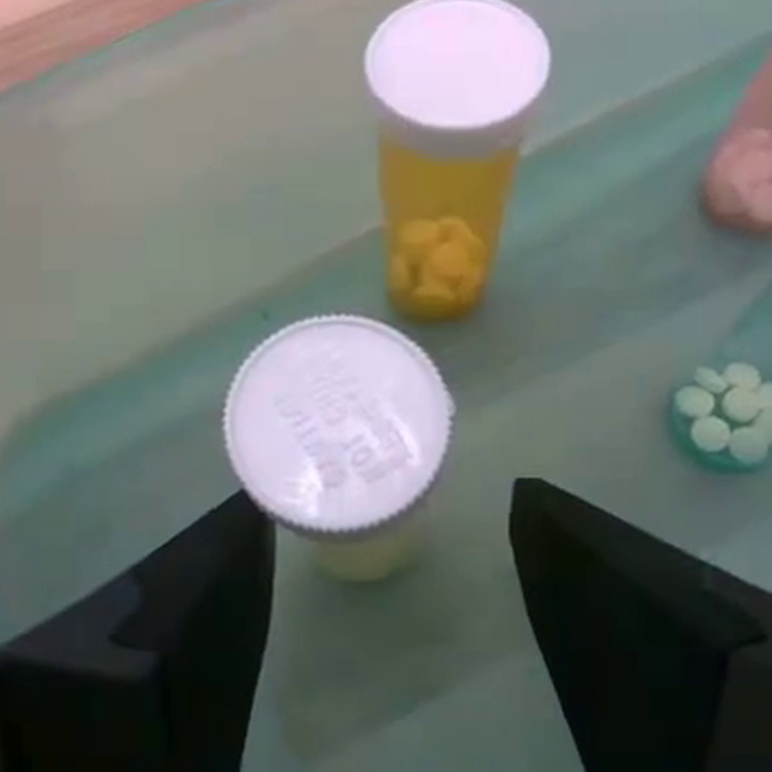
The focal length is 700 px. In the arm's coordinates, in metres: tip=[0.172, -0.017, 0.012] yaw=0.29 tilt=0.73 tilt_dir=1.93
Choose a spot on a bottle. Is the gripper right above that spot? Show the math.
Bottle: at (336, 435)
Spot straight below the gripper: (388, 512)
Offset right in the picture ≈ -0.007 m
Offset up in the picture ≈ 0.004 m
Picture right, in the arm's axes = (cos(yaw), sin(yaw)) = (cos(0.29), sin(0.29)) = (0.958, 0.286)
Picture up, in the arm's axes = (-sin(yaw), cos(yaw)) = (-0.286, 0.958)
Move = offset right · picture right + offset up · picture up = -0.007 · (0.958, 0.286) + 0.004 · (-0.286, 0.958) = (-0.008, 0.002) m
Target = tip + move = (0.172, -0.017) + (-0.008, 0.002) = (0.164, -0.015) m
Length of the move = √((-0.008)² + 0.002²) = 0.008 m
Lined up (within 0.02 m)? 0.008 < 0.02, so yes
